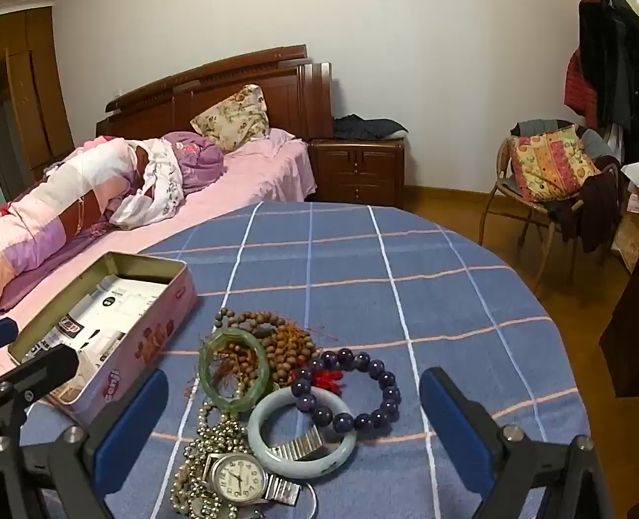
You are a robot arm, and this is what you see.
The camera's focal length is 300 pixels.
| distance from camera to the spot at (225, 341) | 23.8cm. |
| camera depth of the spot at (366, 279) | 32.8cm. |
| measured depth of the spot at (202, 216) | 90.2cm. |
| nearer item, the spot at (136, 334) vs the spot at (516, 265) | The spot at (136, 334). |
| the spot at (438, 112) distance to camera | 168.2cm. |
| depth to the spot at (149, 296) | 31.8cm. |
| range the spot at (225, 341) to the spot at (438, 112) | 196.5cm. |
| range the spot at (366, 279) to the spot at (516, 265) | 135.5cm. |
